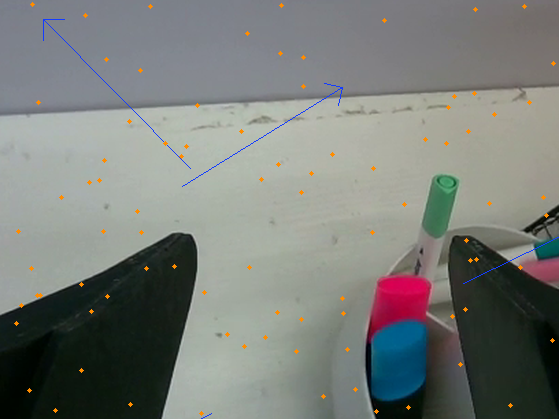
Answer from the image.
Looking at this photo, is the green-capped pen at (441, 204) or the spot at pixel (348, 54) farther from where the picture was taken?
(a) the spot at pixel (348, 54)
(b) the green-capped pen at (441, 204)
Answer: (a)
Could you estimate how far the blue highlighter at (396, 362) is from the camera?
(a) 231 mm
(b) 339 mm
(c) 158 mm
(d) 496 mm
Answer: (a)
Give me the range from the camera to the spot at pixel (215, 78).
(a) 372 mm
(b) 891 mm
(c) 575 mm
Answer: (a)
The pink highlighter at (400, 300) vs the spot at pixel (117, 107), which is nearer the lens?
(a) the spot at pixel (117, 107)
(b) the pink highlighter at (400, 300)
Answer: (b)
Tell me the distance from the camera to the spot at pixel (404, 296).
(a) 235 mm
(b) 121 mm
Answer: (a)
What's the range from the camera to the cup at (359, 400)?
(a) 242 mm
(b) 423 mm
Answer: (a)
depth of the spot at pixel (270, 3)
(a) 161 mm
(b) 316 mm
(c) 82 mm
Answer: (b)
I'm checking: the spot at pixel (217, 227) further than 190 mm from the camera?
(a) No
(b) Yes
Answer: (b)
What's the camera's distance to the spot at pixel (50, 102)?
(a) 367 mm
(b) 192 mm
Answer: (a)
